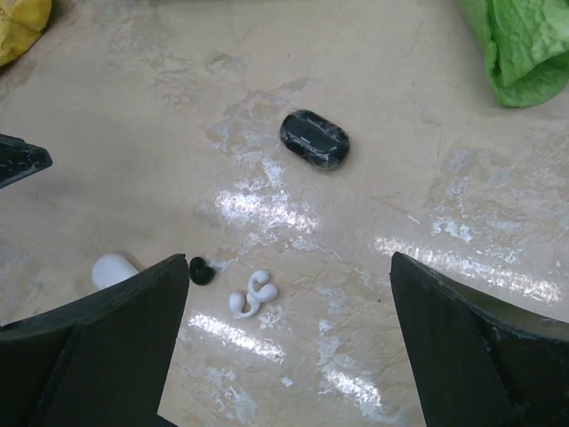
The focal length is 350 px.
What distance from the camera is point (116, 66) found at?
422 millimetres

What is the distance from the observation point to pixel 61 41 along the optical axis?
1.524ft

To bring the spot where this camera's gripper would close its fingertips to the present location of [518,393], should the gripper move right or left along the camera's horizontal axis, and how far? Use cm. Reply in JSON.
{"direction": "right", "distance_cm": 4.4}

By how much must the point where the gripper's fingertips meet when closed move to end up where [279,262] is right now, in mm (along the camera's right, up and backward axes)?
(-9, -20, -156)

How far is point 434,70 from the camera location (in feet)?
0.995

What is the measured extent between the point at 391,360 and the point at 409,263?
0.166 metres

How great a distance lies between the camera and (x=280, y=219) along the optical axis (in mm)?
314

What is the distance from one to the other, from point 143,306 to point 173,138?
300 mm

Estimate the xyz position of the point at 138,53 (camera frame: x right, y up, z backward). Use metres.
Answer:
(-0.184, 0.198, -0.416)

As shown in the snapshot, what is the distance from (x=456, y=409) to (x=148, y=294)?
0.303 ft

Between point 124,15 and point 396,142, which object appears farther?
point 124,15

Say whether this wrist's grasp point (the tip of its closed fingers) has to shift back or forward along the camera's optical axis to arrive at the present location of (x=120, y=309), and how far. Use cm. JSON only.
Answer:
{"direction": "back", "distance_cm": 5.9}

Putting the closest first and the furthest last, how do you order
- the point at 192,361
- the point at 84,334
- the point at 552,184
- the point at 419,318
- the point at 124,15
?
the point at 84,334 → the point at 419,318 → the point at 552,184 → the point at 192,361 → the point at 124,15

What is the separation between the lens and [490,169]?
0.272 metres

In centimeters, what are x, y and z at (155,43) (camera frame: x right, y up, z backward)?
(-16.2, 20.9, -41.1)

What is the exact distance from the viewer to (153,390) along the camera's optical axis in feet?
0.366

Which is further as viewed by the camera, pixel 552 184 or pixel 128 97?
pixel 128 97

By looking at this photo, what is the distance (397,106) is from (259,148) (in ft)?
0.433

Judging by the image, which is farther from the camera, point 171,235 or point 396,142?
point 171,235

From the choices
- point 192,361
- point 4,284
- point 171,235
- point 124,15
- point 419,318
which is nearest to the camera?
point 419,318

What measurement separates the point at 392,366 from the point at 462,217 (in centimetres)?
12.6

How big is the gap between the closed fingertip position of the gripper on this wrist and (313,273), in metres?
0.149

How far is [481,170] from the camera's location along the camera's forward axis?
10.78 inches

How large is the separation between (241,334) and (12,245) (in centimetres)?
31.0

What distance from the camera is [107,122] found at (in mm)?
405

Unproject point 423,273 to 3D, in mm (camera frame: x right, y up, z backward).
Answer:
(44, -18, -115)

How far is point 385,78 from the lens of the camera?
0.315 m
